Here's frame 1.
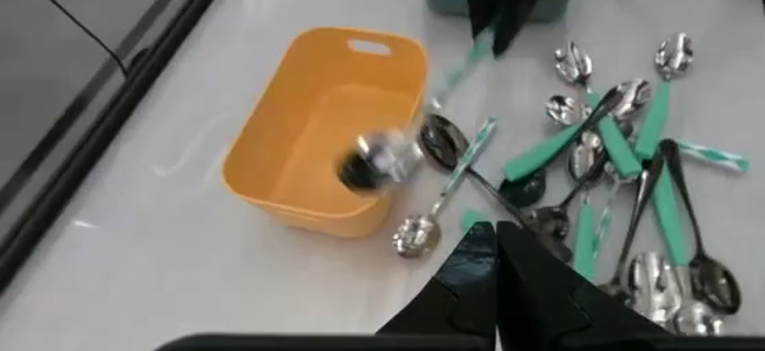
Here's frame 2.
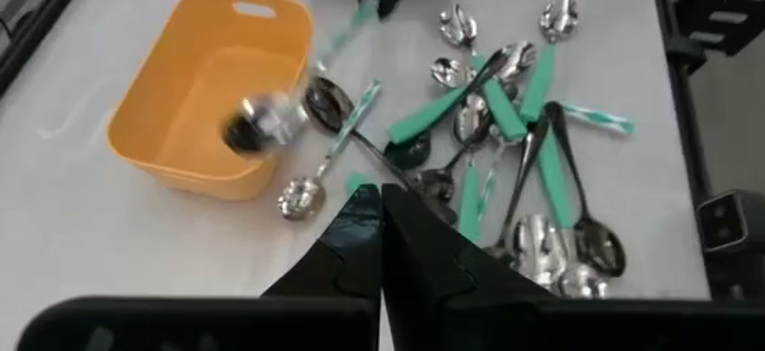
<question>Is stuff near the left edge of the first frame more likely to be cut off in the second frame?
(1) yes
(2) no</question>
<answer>(1)</answer>
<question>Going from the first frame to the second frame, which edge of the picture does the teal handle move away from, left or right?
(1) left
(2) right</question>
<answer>(2)</answer>
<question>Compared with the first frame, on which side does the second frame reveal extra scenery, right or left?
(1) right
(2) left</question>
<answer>(1)</answer>
